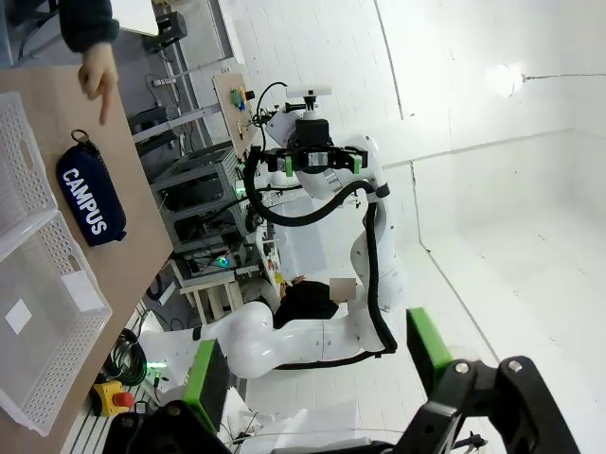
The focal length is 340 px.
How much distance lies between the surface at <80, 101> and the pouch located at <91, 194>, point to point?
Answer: The direct distance between the surface at <80, 101> and the pouch located at <91, 194> works out to 26cm.
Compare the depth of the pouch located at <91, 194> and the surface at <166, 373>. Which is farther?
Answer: From the camera's viewpoint, the farther of the pouch located at <91, 194> and the surface at <166, 373> is the surface at <166, 373>.
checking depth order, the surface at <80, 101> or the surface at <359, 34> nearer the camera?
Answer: Of the surface at <80, 101> and the surface at <359, 34>, nearest the camera position is the surface at <80, 101>.
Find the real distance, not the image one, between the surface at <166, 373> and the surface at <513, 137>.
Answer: The surface at <166, 373> and the surface at <513, 137> sit about 430cm from each other.
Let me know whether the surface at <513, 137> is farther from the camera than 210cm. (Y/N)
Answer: Y
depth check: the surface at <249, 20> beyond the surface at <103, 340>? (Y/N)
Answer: Y
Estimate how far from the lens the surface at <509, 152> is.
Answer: The camera sees the surface at <509, 152> at a depth of 364cm.
